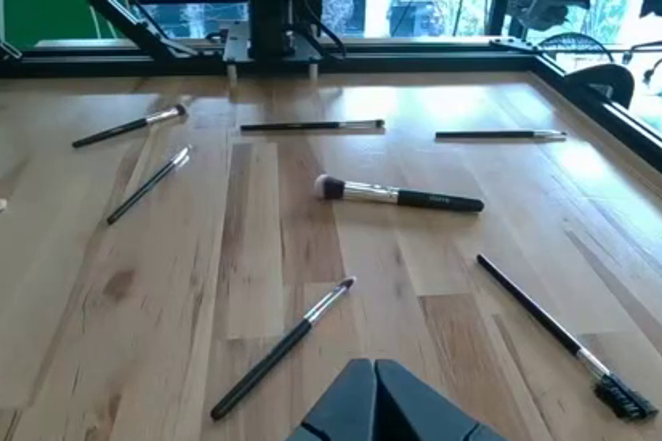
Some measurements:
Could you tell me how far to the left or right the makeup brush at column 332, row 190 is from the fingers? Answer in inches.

0.4 in to the left.

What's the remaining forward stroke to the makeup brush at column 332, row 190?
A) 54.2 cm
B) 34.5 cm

B) 34.5 cm

